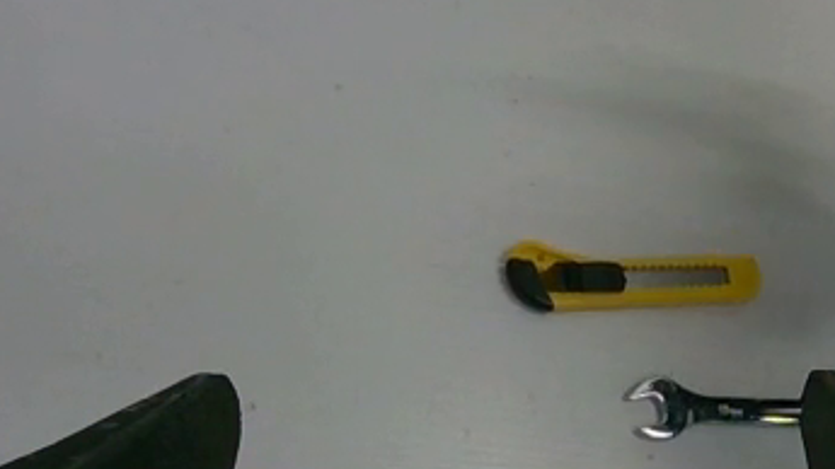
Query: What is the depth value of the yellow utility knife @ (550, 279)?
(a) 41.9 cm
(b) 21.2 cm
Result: a
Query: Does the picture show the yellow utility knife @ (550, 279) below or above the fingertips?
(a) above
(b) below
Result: a
